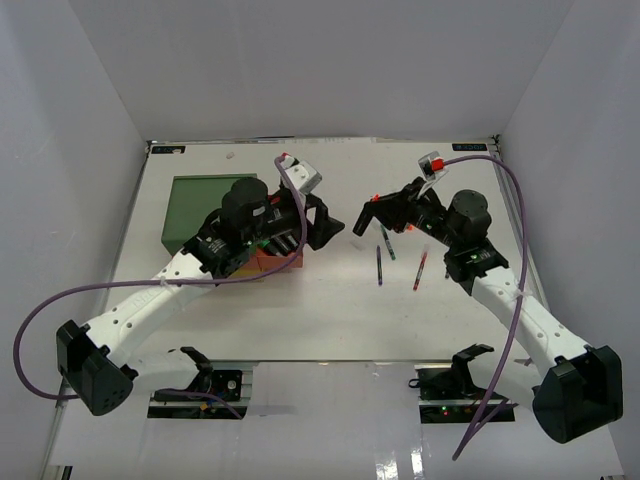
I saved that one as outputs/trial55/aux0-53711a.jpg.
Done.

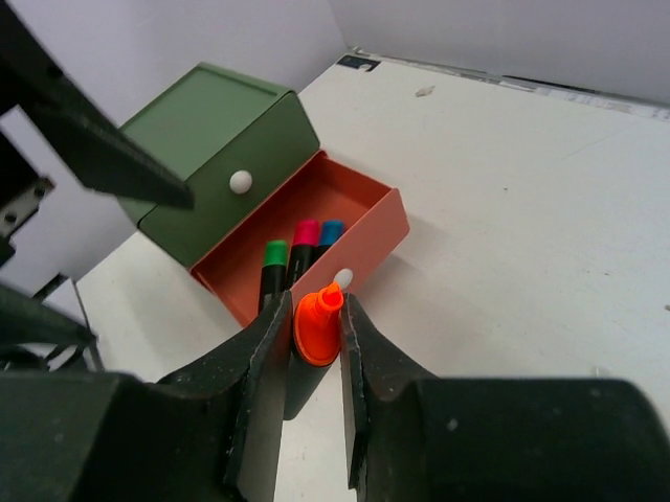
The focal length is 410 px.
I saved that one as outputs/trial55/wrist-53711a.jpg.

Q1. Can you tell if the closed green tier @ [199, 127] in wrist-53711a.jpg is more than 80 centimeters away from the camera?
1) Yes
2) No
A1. 2)

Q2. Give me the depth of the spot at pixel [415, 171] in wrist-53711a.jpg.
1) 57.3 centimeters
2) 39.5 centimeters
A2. 1)

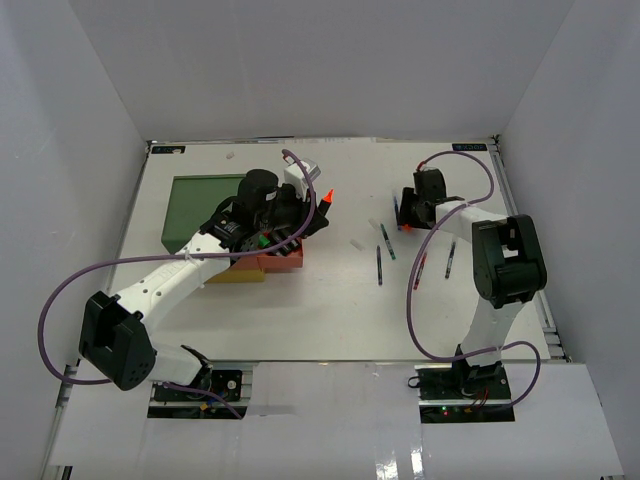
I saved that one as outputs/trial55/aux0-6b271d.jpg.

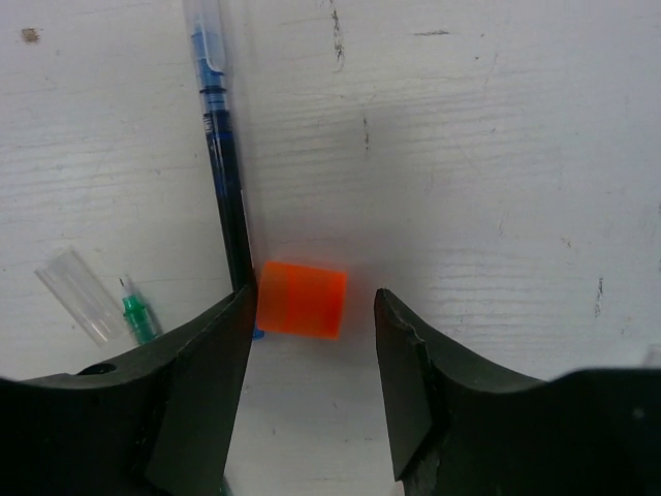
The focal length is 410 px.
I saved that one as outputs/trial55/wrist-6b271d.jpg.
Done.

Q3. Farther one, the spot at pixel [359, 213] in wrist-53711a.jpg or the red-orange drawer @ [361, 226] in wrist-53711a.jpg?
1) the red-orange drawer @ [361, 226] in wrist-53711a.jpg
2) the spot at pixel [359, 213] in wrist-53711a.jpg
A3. 2)

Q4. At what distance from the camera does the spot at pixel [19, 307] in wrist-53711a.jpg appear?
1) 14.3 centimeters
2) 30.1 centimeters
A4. 1)

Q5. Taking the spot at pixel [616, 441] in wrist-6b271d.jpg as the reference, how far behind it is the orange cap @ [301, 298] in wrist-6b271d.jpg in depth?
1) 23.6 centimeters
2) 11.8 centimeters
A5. 2)

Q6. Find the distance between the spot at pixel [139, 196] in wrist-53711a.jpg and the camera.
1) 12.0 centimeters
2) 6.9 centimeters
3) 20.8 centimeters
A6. 3)

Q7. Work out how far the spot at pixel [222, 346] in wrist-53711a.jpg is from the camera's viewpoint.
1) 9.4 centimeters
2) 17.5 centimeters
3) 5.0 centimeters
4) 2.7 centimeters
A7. 1)

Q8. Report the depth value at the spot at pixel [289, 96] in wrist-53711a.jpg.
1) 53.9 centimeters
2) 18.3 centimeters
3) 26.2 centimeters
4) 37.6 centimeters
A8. 4)

